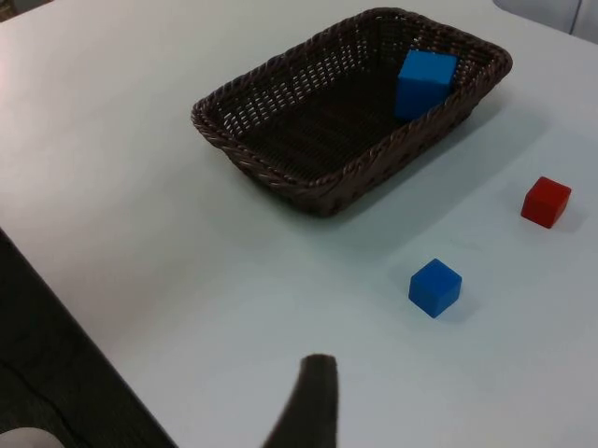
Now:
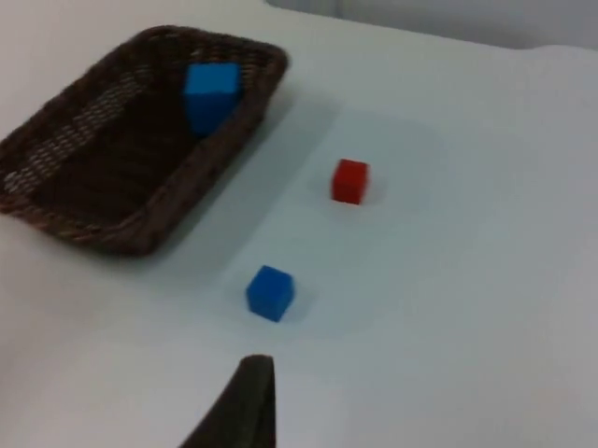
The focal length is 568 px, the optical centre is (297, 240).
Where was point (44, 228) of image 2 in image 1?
[246, 167]
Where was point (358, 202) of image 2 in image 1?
[550, 225]
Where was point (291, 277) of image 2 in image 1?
[460, 279]
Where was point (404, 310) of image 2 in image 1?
[572, 347]
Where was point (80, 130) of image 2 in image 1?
[294, 89]
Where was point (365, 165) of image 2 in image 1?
[568, 190]
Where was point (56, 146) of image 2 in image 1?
[271, 99]
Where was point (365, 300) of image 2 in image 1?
[532, 324]
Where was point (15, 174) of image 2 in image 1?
[232, 115]
